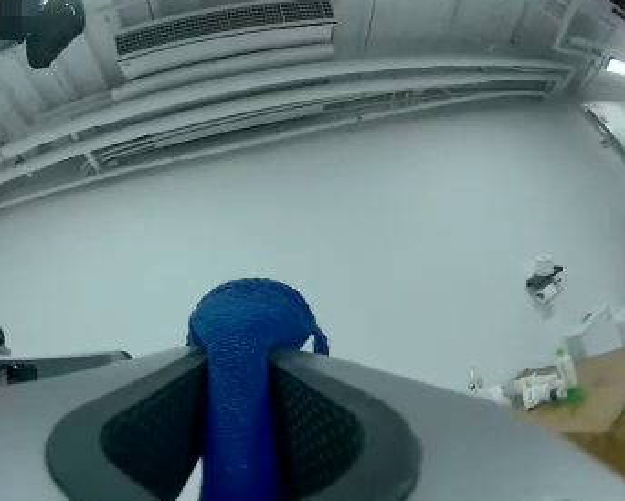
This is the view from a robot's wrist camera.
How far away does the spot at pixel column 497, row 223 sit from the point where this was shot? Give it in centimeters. 173.5 cm
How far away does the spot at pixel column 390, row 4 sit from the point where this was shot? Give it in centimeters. 151.4 cm
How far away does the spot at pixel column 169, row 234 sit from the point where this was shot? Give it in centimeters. 145.5 cm
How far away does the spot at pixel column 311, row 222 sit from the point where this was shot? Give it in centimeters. 160.3 cm
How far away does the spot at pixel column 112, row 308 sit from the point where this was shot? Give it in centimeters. 122.2 cm
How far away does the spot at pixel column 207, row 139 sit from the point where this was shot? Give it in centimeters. 169.6 cm
